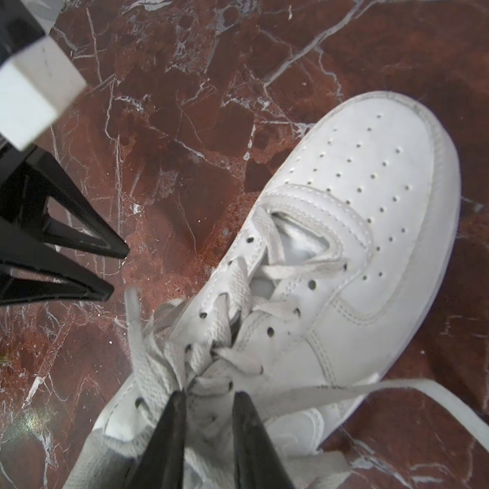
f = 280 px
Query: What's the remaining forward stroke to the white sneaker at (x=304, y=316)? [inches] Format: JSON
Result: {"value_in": 1.1}
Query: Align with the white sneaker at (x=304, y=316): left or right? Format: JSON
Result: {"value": "right"}
